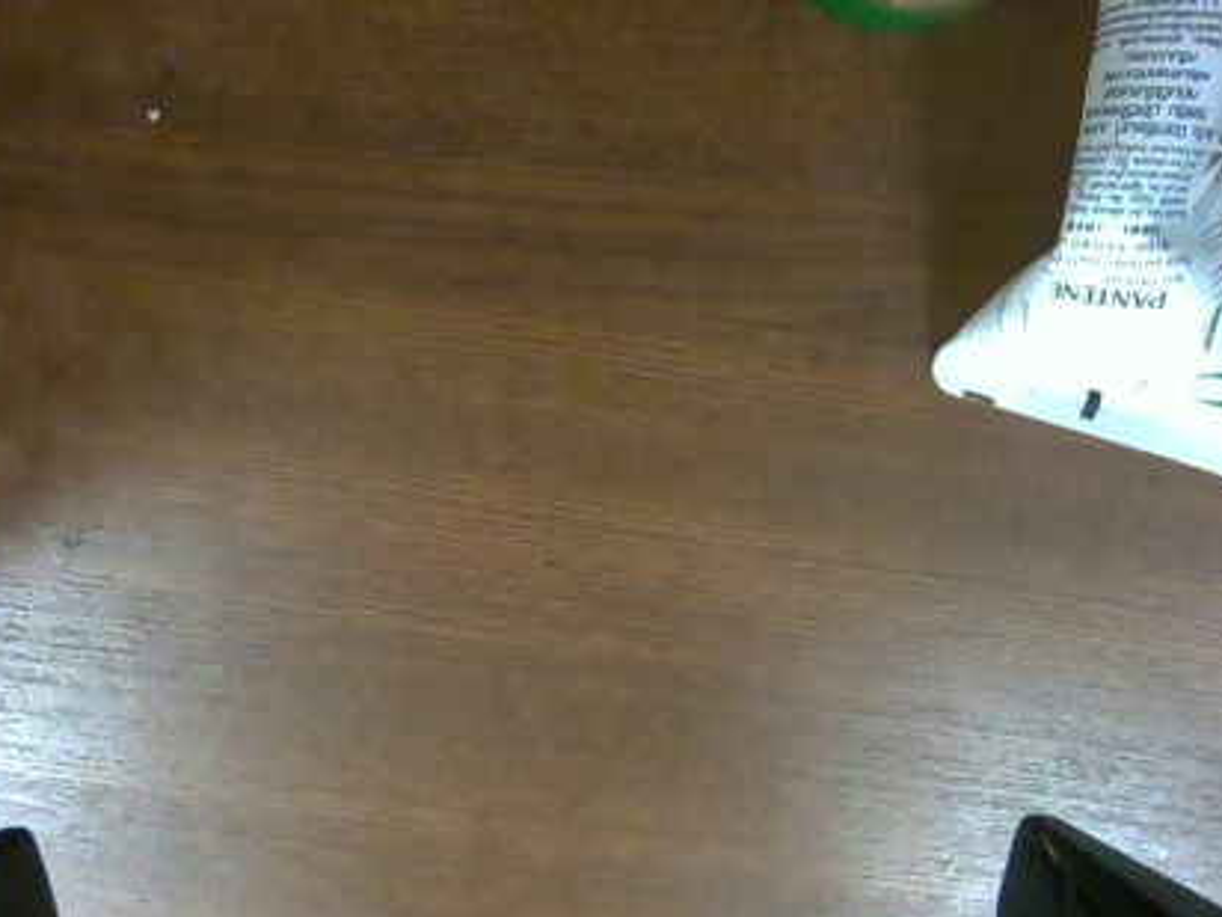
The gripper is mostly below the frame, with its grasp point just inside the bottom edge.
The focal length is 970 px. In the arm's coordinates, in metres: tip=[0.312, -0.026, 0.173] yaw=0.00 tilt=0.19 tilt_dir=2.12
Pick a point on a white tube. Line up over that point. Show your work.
White tube: at (1119, 342)
Going straight down, the gripper lands at: (596, 467)
Offset right in the image: about 0.113 m
Offset up in the image: about 0.041 m
Image right, in the arm's axes = (cos(yaw), sin(yaw)) = (cos(0.00), sin(0.00)) = (1.000, 0.000)
Image up, in the arm's axes = (-sin(yaw), cos(yaw)) = (0.000, 1.000)
Move = offset right * image right + offset up * image up = 0.113 * (1.000, 0.000) + 0.041 * (0.000, 1.000) = (0.113, 0.041) m
Goal = tip + move = (0.312, -0.026) + (0.113, 0.041) = (0.425, 0.015) m
Distance to move = sqrt(0.113^2 + 0.041^2) = 0.120 m
Lined up already (within 0.02 m)? 0.120 >= 0.02, so no
